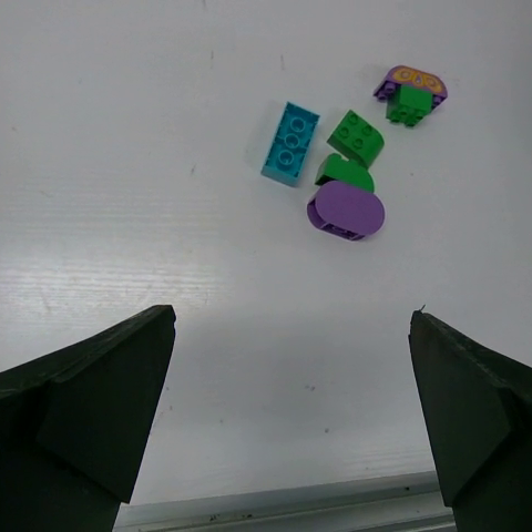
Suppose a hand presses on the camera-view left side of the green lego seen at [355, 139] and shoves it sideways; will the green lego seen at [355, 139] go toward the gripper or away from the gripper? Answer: away from the gripper
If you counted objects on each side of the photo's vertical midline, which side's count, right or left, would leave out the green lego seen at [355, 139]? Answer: left
